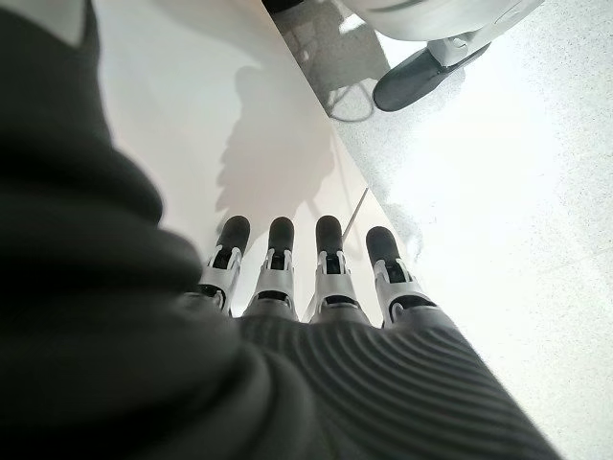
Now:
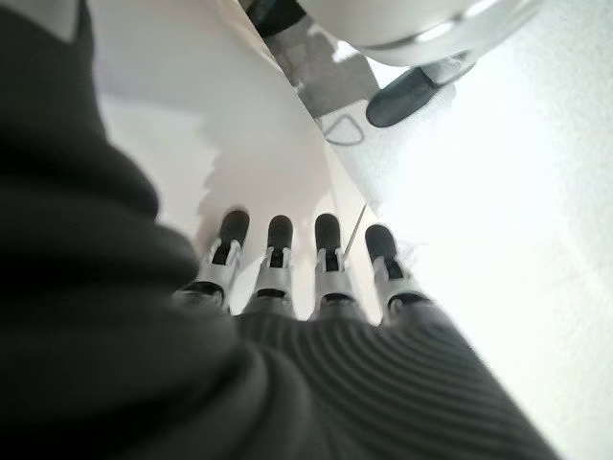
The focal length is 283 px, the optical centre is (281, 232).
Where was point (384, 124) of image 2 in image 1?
[391, 107]
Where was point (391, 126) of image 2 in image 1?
[397, 111]
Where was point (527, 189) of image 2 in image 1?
[529, 177]
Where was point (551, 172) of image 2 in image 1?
[554, 162]
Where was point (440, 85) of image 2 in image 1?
[449, 69]
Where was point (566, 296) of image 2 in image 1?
[559, 283]
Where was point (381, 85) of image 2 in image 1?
[390, 68]
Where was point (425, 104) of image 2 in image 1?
[433, 89]
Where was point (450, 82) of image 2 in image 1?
[460, 67]
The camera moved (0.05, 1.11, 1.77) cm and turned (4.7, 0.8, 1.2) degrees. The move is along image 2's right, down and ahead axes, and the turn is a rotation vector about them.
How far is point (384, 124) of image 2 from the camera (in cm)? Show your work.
Match in image 1: (391, 107)
Lens distortion: small
Corrected for the turn = (391, 107) rotated by (-4.7, -0.8, -1.2) degrees = (381, 132)
Disparity in y = 132 - 124 = 8 px, too small to triangulate
Depth ≈ 50.2 cm
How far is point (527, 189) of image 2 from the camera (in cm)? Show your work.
Match in image 1: (529, 177)
Lens distortion: small
Corrected for the turn = (529, 177) rotated by (-4.7, -0.8, -1.2) degrees = (518, 196)
Disparity in x = 518 - 527 = -9 px, too small to triangulate
Depth ≈ 48.1 cm
